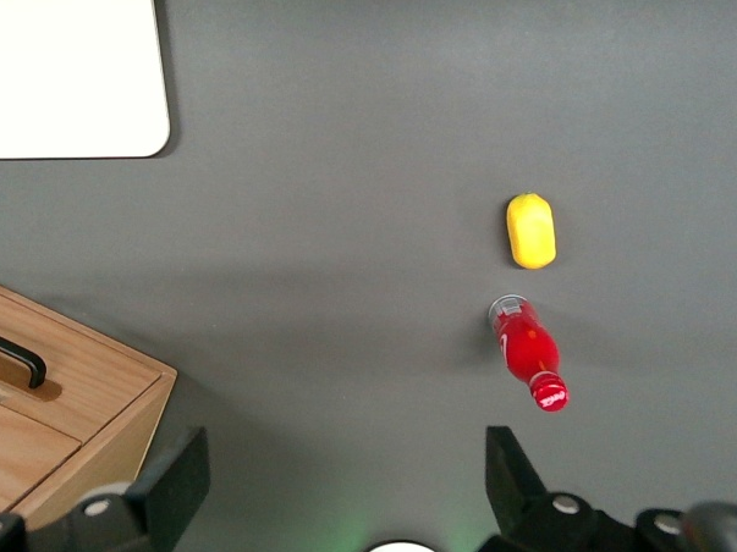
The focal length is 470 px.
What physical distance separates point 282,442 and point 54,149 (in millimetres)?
456

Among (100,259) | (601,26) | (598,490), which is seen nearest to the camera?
(601,26)

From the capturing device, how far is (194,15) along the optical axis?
49.1 cm

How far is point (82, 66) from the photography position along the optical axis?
514mm

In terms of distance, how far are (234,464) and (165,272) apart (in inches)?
11.13

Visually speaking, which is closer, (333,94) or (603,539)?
(603,539)

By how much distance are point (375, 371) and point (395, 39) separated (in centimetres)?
38.2

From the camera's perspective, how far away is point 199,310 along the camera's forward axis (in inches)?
23.19

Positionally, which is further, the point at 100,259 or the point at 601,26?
the point at 100,259

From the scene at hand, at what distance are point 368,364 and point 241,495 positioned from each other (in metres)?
0.280

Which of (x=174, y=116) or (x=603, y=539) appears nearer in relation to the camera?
(x=603, y=539)

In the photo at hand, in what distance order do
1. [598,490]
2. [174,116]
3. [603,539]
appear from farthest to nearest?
1. [598,490]
2. [174,116]
3. [603,539]

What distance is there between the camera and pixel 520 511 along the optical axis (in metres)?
0.104

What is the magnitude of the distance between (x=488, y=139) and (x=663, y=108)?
18.0 centimetres

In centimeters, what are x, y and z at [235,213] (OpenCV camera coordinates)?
(-15.5, -7.3, 55.0)

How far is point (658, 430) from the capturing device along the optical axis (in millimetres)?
585

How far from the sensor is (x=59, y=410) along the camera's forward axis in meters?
0.476

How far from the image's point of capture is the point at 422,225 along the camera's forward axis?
53.5 cm

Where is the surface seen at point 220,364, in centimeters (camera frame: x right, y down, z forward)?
(-19.1, 11.4, 60.8)

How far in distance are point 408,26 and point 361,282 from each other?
0.281 m

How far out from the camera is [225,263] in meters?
0.568

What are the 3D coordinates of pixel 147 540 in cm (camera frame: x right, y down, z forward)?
(-3.9, 4.6, 8.2)

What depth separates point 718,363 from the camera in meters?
0.554
